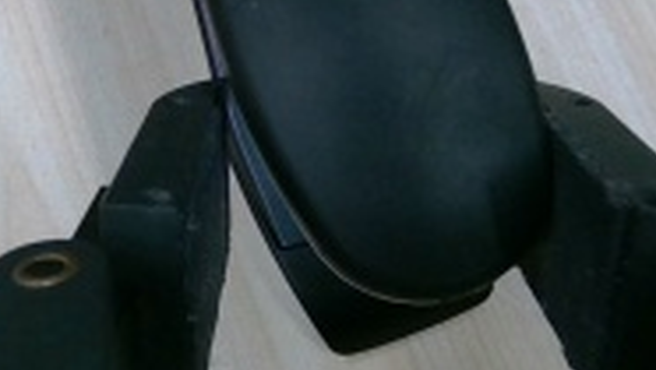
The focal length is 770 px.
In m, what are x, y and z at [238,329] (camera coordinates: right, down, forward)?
(-0.020, 0.032, 0.177)

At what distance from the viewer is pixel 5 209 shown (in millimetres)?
180

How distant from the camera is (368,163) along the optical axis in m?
0.09

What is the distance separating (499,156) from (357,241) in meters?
0.02

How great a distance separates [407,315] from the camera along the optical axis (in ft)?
0.56

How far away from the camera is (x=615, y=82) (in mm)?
184

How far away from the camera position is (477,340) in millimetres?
176

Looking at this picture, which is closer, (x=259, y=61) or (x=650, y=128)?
(x=259, y=61)

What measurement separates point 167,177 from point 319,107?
0.02 meters

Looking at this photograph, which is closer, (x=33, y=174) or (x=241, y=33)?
(x=241, y=33)

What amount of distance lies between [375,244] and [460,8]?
3.0 cm

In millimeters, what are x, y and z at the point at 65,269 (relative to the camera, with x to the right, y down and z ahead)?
(-24, 8, 70)

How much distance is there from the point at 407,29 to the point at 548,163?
0.02 m

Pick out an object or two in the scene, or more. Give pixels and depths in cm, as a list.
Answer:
- stapler [350, 58]: 8.9 cm

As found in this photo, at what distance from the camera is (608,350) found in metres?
0.08

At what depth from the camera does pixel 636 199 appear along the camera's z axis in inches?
2.94

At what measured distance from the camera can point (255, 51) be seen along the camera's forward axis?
0.09 metres
